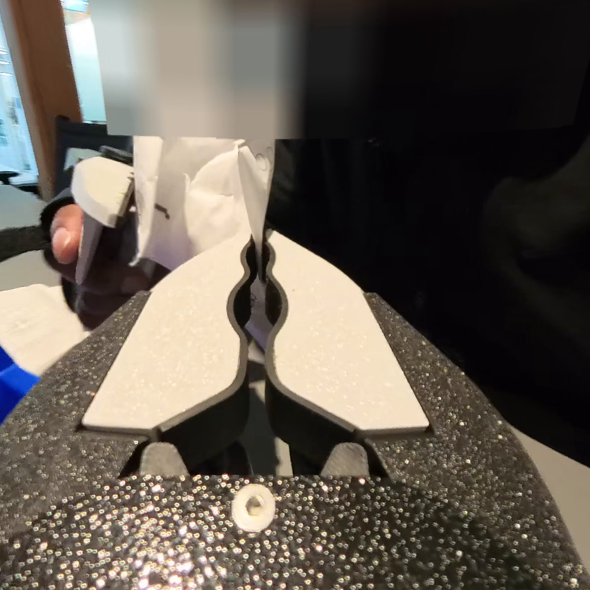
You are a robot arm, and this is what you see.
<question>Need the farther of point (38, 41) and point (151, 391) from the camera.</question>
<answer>Of point (38, 41) and point (151, 391), the one sitting further away is point (38, 41).</answer>
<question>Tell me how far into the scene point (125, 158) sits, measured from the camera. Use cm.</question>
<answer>By my estimate, point (125, 158) is 19.4 cm from the camera.</answer>
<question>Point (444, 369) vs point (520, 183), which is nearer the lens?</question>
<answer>Comparing point (444, 369) with point (520, 183), the nearer to the camera is point (444, 369).</answer>
